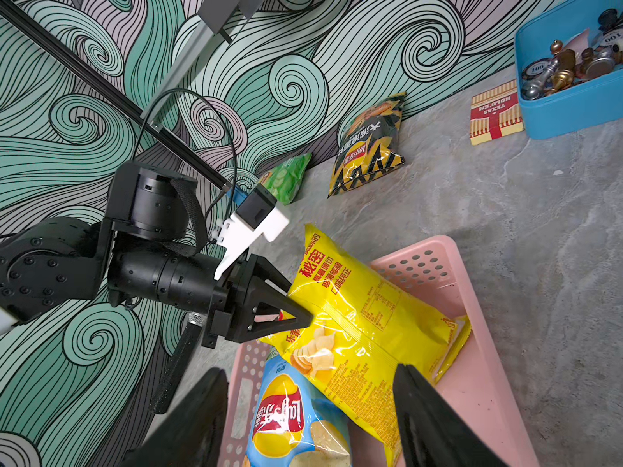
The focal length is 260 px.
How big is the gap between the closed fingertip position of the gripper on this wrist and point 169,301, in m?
0.22

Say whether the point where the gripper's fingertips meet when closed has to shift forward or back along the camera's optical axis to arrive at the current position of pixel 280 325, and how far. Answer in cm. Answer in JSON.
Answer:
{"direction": "forward", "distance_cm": 17.7}

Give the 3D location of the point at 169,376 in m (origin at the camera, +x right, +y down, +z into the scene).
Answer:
(-0.336, 0.317, 0.614)

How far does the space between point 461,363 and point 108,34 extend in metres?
0.93

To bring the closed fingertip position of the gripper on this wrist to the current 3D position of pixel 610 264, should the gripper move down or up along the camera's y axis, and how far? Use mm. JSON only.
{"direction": "up", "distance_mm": 23}

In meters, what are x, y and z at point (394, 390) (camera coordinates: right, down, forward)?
(0.031, 0.055, 0.100)

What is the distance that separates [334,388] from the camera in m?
0.27

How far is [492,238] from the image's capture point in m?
0.33

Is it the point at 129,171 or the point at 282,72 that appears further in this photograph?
the point at 282,72

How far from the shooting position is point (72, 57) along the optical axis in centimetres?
66.3

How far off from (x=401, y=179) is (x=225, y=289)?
0.37 meters

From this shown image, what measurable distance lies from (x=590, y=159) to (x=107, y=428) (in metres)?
0.99

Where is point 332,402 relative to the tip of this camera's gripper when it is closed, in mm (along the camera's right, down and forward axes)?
(23, 112, 176)

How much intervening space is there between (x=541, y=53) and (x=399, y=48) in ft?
0.74

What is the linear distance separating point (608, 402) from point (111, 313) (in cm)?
85.1

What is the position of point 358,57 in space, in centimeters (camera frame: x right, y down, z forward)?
(9.8, -34.3, 54.7)

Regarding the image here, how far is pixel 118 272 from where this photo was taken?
0.25 m

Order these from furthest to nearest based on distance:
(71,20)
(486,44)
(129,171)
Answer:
1. (71,20)
2. (486,44)
3. (129,171)

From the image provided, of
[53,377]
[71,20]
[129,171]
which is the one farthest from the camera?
[71,20]

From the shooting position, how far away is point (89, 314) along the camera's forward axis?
61.0cm

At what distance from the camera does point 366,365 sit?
0.850 ft

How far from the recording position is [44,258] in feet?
0.69

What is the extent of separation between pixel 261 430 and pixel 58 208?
69.4cm

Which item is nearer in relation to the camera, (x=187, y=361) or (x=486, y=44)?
(x=486, y=44)

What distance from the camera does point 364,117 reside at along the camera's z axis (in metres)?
0.56

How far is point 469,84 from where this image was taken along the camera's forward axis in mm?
528
